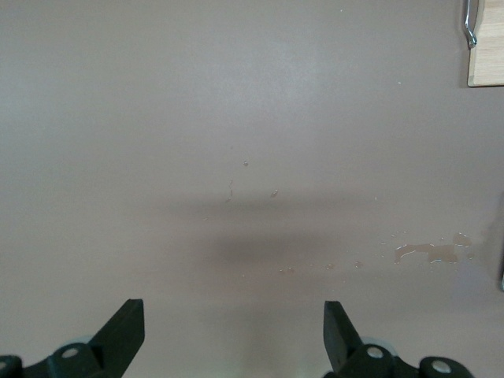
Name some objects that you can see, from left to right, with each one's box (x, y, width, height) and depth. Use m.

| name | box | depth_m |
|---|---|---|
| clear liquid spill | [395, 244, 63, 20] | 0.568 |
| clear liquid spill | [453, 233, 19, 14] | 0.562 |

